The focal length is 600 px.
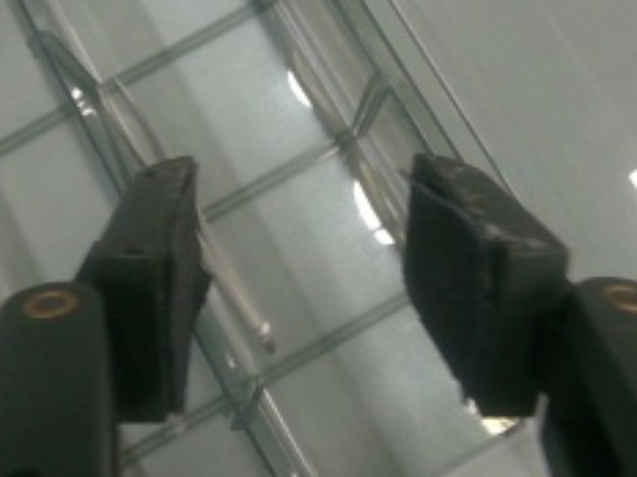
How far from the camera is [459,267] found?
0.284 feet

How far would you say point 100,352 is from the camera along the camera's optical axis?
63 mm

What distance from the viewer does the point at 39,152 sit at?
0.171 m

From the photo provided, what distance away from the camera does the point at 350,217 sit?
6.85 inches

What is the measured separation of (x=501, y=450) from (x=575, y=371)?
0.107 m

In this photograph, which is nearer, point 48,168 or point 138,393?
point 138,393

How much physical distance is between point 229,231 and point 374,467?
7.7 centimetres

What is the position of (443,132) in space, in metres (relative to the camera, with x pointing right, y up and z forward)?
(0.036, 0.031, 0.178)

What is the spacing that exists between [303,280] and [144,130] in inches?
2.56

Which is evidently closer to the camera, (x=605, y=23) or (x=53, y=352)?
(x=53, y=352)

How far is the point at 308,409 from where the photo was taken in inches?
6.65

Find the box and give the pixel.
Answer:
[229, 165]

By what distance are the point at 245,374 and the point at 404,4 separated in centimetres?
11.9

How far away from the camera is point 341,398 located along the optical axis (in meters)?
0.170

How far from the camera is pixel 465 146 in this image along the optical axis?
0.178 m

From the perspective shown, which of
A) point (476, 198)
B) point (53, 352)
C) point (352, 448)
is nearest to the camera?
point (53, 352)

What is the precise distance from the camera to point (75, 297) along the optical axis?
0.072 m

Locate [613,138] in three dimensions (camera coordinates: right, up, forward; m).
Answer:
(0.085, 0.029, 0.181)
